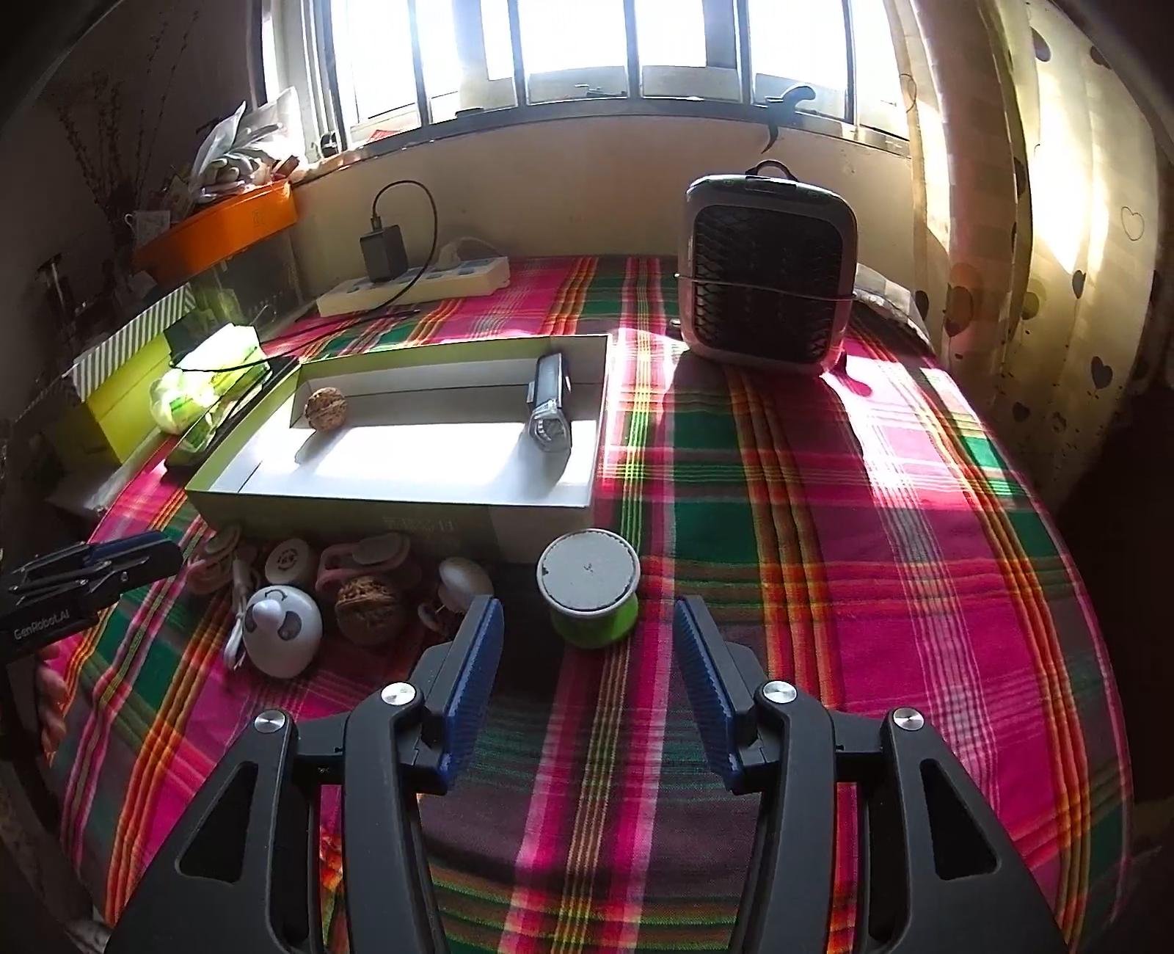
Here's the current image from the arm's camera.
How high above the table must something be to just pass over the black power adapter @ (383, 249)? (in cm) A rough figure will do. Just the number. 9
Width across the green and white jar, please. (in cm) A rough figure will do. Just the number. 3
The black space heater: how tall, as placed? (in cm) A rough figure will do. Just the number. 13
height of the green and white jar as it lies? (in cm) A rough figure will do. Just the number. 3
